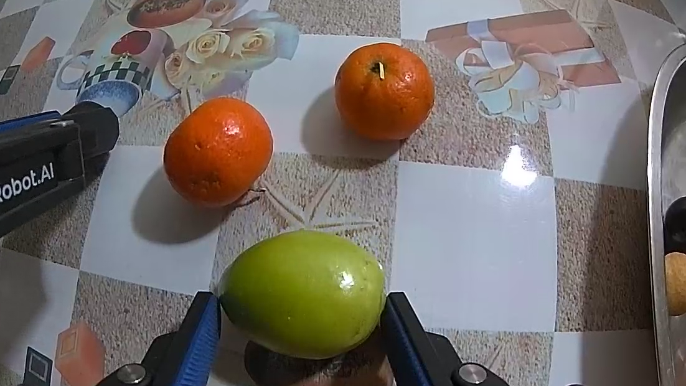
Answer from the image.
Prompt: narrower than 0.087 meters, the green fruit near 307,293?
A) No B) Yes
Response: B

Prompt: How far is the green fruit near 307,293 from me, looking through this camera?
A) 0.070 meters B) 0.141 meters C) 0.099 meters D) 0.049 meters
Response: C

